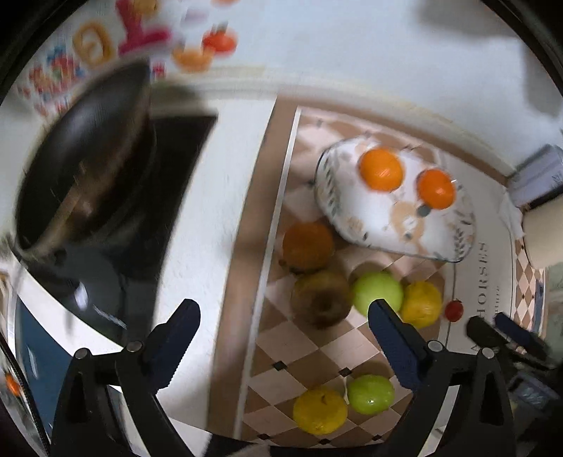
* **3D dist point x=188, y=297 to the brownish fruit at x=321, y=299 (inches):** 6.5
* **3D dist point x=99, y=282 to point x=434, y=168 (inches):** 22.2
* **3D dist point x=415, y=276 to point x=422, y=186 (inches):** 5.0
